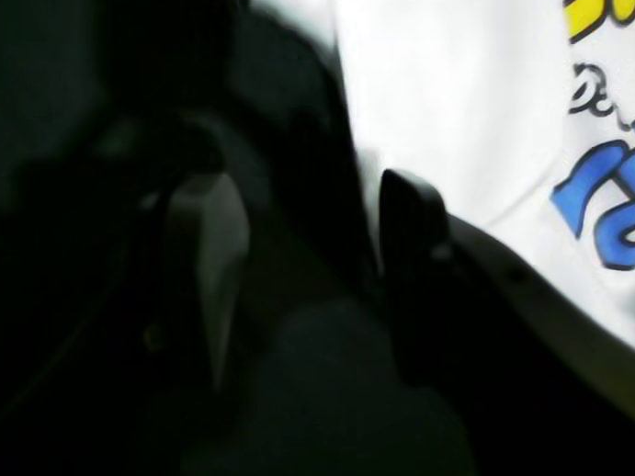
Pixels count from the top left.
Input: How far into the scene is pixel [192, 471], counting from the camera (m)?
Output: Close to 0.190 m.
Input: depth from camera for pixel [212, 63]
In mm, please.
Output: 133 mm or so.
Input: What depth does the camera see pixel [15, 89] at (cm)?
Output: About 12.6 cm.
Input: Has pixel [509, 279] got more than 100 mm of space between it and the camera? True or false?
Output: False
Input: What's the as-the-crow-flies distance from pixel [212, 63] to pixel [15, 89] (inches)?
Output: 2.0 in or so.
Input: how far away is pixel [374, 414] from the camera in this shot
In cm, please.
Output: It's roughly 22.2 cm from the lens.
